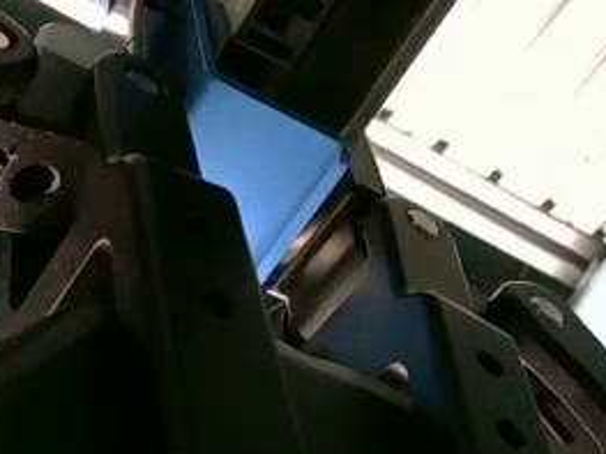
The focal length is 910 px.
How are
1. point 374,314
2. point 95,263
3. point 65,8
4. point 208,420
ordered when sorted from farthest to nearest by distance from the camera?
point 65,8 > point 374,314 > point 95,263 > point 208,420

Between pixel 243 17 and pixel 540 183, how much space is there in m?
0.470

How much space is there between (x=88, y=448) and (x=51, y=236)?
0.045 m

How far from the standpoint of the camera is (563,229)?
1.955 ft

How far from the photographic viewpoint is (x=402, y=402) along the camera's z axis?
0.327ft

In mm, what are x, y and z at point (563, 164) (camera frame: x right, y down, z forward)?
(153, -38, 572)

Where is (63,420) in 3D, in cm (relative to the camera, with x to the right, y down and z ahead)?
(-1.9, 1.6, 7.3)

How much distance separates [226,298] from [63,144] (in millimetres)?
35

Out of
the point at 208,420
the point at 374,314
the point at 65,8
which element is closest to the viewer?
the point at 208,420

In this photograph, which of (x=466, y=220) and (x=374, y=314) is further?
(x=466, y=220)

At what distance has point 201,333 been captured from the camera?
8.1 cm

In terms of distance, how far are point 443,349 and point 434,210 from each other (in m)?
0.487

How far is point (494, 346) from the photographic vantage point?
107mm

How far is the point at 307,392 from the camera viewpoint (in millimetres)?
92

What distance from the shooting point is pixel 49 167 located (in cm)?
11.0

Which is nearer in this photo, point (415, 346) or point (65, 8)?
point (415, 346)

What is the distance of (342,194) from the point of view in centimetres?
13.8

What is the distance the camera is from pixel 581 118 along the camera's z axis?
0.554 meters

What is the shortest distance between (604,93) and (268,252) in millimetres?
447

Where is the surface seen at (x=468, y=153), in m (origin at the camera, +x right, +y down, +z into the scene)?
(0.098, -0.045, 0.566)

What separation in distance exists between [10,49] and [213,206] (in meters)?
0.032

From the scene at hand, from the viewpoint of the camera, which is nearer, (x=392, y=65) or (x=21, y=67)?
(x=21, y=67)

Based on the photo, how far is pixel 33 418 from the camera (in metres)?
0.072
